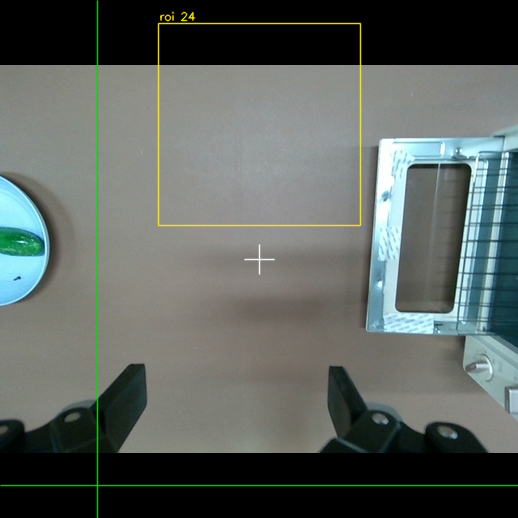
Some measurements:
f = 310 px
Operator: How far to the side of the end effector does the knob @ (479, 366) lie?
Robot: The lateral move that lines the hand up with the knob @ (479, 366) is 31.2cm right.
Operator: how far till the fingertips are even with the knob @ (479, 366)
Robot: Along the gripper's pointing direction, the knob @ (479, 366) lies ahead of the fingertips by 26.4cm.
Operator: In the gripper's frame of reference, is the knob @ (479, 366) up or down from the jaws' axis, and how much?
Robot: From the hand camera's perspective, the knob @ (479, 366) is offset from the gripper centerline by 13.2cm down.
